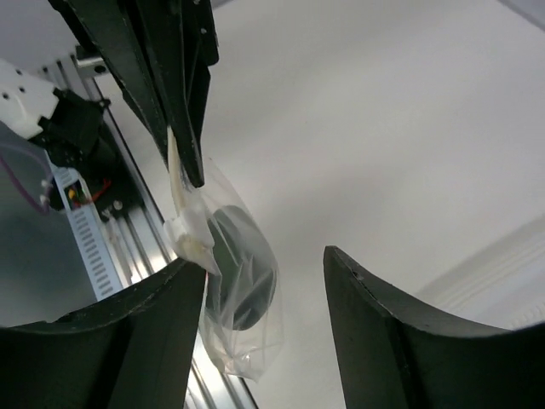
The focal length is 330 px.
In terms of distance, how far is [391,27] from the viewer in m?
0.61

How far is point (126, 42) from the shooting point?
0.14 metres

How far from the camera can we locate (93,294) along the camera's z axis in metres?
0.47

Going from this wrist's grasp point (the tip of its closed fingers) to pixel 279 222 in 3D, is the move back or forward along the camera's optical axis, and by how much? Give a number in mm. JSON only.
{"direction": "forward", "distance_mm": 335}

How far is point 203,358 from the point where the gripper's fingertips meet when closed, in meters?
0.33

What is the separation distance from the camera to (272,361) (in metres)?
0.40

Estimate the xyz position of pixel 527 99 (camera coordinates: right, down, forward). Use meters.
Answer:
(0.398, -0.169, 0.514)

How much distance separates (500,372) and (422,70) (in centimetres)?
62.0

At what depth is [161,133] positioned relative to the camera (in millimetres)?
150

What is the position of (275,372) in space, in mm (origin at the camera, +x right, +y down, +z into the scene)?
(4, 203, 407)

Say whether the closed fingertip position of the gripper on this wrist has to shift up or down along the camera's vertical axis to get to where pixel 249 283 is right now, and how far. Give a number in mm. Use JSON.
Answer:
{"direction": "down", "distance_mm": 22}

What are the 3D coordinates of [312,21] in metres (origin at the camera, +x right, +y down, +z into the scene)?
(0.076, -0.358, 0.638)

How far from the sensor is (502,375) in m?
0.04

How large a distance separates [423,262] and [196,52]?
388 millimetres

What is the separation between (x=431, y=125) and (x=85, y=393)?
56.1 cm

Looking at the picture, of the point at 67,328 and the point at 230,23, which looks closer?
the point at 67,328

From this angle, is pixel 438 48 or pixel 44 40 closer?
pixel 438 48

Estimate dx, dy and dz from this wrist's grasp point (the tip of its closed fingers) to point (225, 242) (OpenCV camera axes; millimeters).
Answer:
(-19, -4, 9)

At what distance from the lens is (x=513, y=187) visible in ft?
1.51

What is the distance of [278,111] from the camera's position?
22.15 inches

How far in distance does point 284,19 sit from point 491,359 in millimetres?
720

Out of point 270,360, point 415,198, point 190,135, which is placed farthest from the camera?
point 415,198

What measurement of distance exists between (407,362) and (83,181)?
59.7cm

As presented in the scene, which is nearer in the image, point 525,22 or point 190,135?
point 190,135

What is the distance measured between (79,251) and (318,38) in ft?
1.81

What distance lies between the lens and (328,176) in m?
0.50

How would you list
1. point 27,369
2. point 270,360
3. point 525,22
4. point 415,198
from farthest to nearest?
1. point 525,22
2. point 415,198
3. point 270,360
4. point 27,369
